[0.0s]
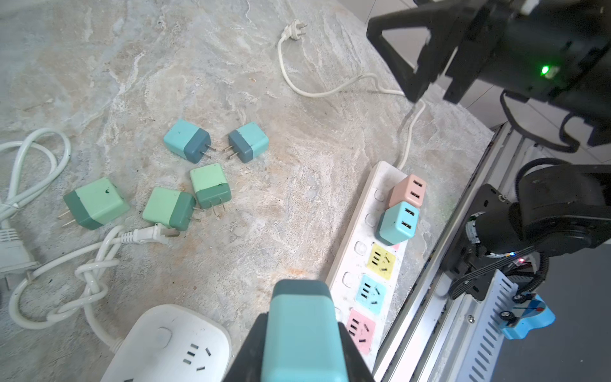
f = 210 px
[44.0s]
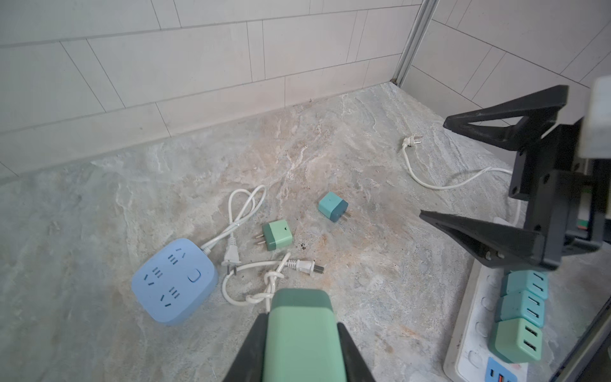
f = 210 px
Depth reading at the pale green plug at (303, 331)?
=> 7.1 cm
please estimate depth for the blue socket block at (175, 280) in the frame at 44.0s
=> 31.1 cm
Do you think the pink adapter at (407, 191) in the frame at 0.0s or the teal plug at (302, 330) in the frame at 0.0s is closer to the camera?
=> the teal plug
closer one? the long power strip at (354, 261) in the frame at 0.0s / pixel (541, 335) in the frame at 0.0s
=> the long power strip at (354, 261) in the frame at 0.0s
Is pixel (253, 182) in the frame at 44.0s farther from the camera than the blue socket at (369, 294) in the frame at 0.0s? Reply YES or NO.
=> YES
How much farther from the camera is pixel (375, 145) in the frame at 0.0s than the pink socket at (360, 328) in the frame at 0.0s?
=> 14.2 cm
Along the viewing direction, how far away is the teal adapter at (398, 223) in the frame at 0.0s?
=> 25.1 cm
